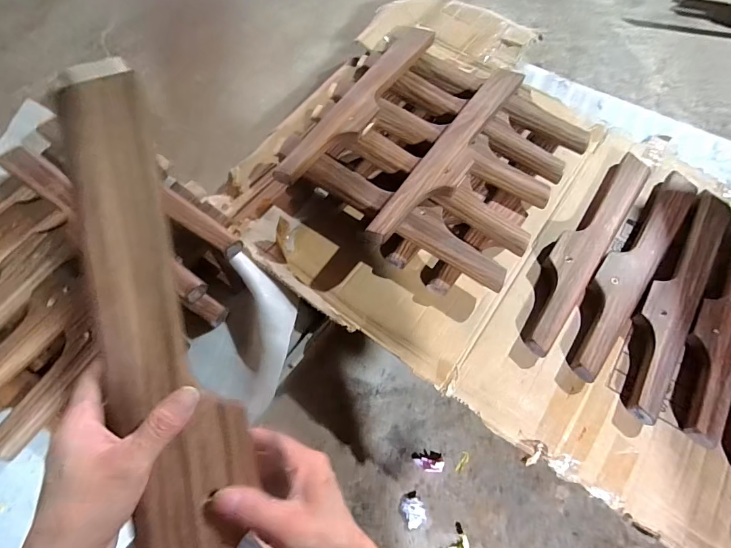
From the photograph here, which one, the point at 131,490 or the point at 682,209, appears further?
the point at 682,209

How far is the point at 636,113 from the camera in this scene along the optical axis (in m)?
1.152

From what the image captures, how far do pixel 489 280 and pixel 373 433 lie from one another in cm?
41.2

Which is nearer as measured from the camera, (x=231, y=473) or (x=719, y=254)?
(x=231, y=473)

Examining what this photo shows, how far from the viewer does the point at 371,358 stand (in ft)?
3.031

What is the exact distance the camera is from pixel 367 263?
848mm

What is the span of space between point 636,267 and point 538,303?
227mm

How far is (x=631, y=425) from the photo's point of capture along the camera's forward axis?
0.719 meters

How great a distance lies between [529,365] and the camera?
0.763 metres

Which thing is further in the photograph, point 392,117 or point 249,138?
point 249,138

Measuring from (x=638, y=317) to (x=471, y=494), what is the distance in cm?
49.3

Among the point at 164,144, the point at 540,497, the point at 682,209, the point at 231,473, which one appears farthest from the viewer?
the point at 164,144

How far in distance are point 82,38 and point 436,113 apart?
4.575 ft

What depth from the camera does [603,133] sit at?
1.058 m

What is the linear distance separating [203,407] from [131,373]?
5.8 centimetres

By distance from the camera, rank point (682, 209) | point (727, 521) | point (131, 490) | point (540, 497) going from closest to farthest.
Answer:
point (131, 490) < point (727, 521) < point (540, 497) < point (682, 209)

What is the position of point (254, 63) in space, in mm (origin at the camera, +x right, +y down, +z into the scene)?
(-393, -747, 1399)

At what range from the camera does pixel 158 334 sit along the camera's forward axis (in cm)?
30.6

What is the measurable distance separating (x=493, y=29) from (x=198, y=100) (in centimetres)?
95.5

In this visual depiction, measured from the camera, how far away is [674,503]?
0.673 m

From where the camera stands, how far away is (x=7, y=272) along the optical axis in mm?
758

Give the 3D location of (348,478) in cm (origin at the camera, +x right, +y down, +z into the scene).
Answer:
(-3.6, 42.3, 81.9)

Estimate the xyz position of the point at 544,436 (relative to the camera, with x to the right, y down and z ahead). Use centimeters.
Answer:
(32.2, 29.3, 70.9)
